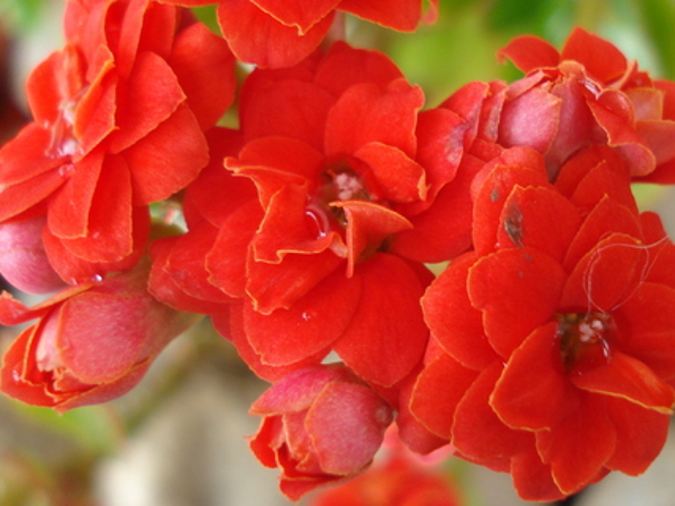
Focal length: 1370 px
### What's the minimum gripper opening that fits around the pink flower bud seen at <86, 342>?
roughly 0.9 cm

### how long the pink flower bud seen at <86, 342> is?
roughly 1.5 cm

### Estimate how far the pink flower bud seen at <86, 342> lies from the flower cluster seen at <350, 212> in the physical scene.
roughly 2.2 cm

